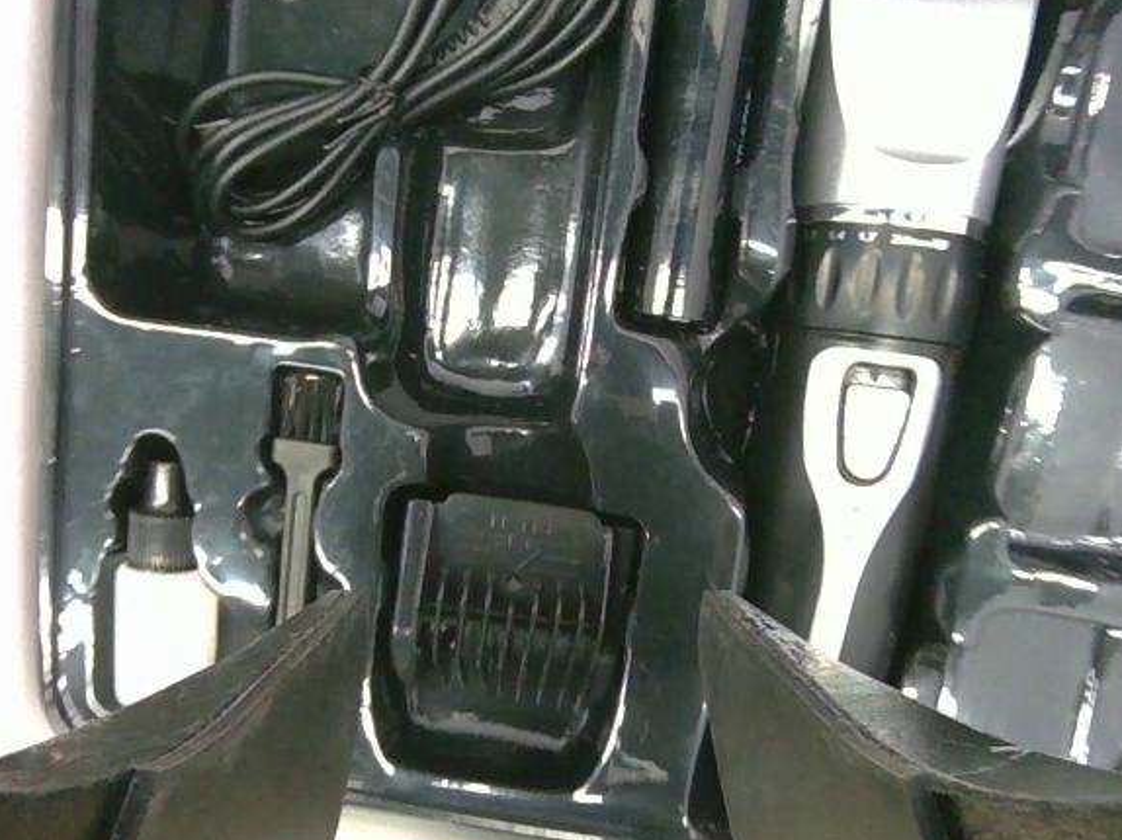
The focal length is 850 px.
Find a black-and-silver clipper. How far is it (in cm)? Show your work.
Location: (921, 47)
Opposite edges: (788, 298), (968, 334)
Size in the image = sqrt((968 - 788)^2 + (334 - 298)^2) = 184 px
Physical size: about 3.3 cm
Depth = focal length * physical size / size in the image = 850 * 3.3 / 184 = 15.2 cm
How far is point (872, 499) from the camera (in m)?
0.155
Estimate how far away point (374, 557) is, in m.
0.171
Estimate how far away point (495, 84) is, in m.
0.174
